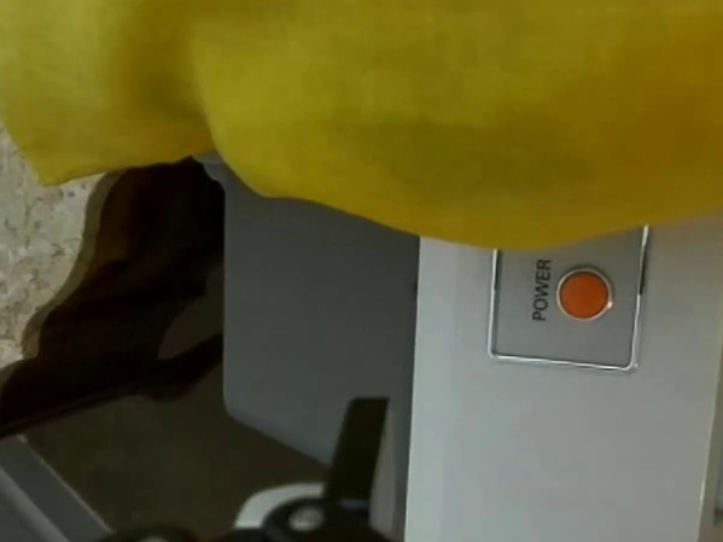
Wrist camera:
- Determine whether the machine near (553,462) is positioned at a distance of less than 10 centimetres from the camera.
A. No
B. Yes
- A
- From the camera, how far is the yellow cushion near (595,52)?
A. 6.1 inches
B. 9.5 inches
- A
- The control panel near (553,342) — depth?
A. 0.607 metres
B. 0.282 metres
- B
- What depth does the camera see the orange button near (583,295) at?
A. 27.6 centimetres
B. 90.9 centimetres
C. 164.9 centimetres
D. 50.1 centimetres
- A
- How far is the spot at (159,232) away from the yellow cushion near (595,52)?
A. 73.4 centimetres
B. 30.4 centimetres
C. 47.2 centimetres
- A
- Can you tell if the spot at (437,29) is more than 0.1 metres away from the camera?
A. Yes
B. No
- A
